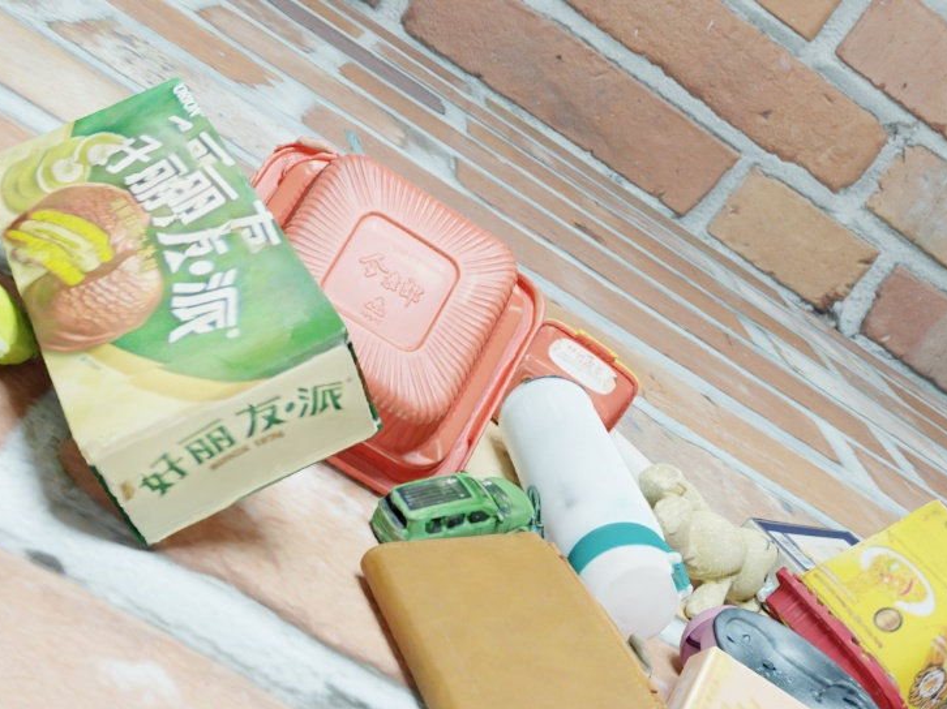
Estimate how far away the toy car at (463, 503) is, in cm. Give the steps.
Edges: (370, 520), (535, 508)
Real size: about 8.7 cm
Apparent size = sqrt((535 - 370)^2 + (520 - 508)^2) = 165 px
Focal length: about 1200 px
Depth = focal length * real size / apparent size = 1200 * 8.7 / 165 = 63.3 cm
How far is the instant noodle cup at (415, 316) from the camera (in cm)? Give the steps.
Edges: (297, 139), (392, 487)
Real size: about 19.5 cm
Apparent size = sqrt((392 - 297)^2 + (487 - 139)^2) = 361 px
Depth = focal length * real size / apparent size = 1200 * 19.5 / 361 = 64.8 cm
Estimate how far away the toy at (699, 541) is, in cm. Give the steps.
Edges: (664, 463), (714, 607)
Real size: about 9.9 cm
Apparent size = sqrt((714 - 664)^2 + (607 - 463)^2) = 152 px
Depth = focal length * real size / apparent size = 1200 * 9.9 / 152 = 78.2 cm
